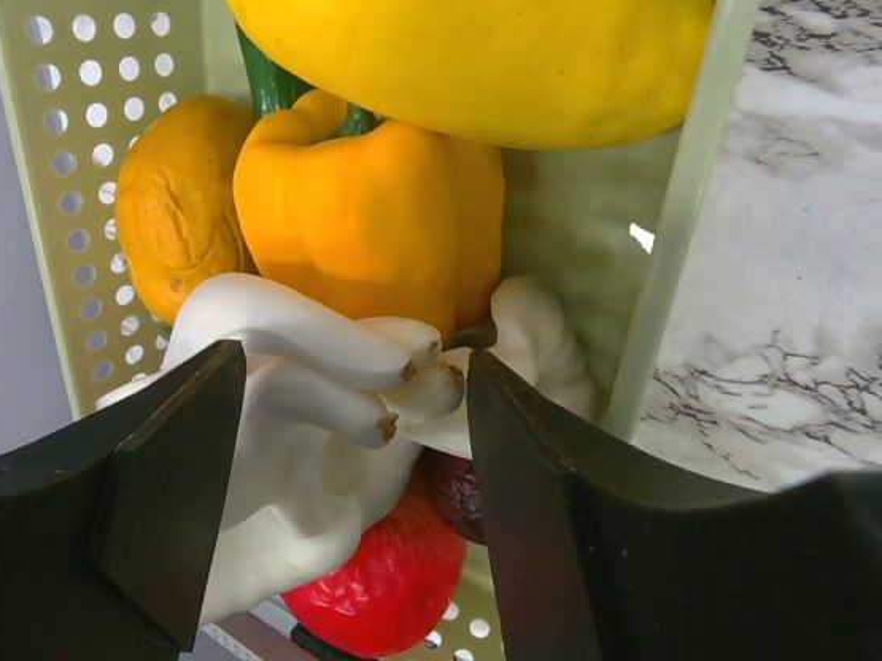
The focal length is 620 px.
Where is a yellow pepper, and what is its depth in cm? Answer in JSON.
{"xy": [379, 223], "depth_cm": 15.2}
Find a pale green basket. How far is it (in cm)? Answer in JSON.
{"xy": [107, 16], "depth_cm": 21.7}
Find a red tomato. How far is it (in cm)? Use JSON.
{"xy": [375, 606], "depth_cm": 21.6}
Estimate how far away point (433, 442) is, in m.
0.17
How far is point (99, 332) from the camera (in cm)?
25.4
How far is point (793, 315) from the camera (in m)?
0.17
